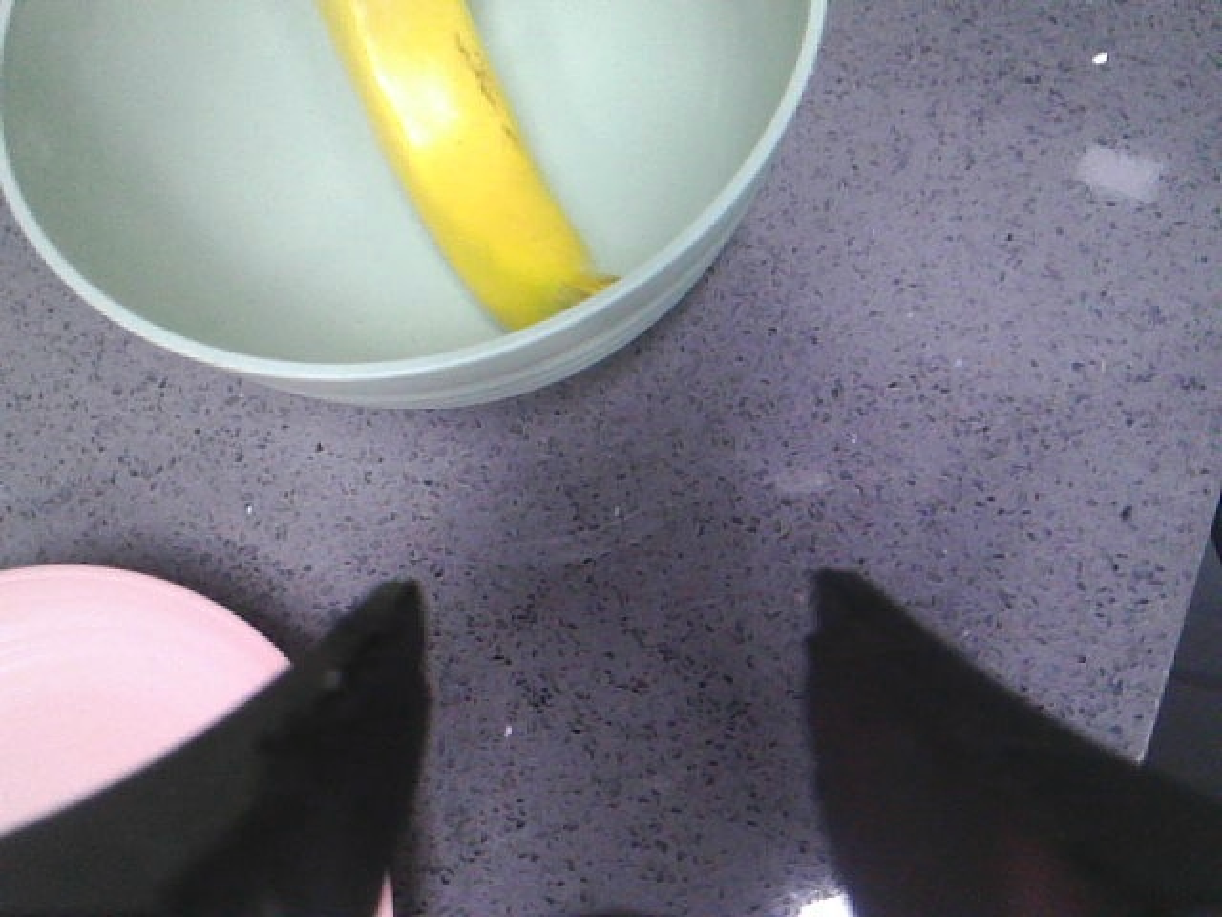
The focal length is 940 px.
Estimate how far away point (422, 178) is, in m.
0.26
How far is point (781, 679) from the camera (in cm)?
24.6
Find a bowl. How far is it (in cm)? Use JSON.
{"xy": [193, 170], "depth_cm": 25.7}
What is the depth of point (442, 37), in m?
0.26
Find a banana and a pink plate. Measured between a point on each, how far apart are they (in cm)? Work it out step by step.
Banana: pixel (413, 56), depth ~ 25.5 cm
Pink plate: pixel (121, 660), depth ~ 25.3 cm
Gap in the image plane ~ 17.9 cm
Depth gap = 25.5 - 25.3 = 0.2 cm
Straight-line distance = sqrt(gap in the image plane**2 + depth gap**2) = sqrt(17.9**2 + 0.2**2) = 17.9 cm
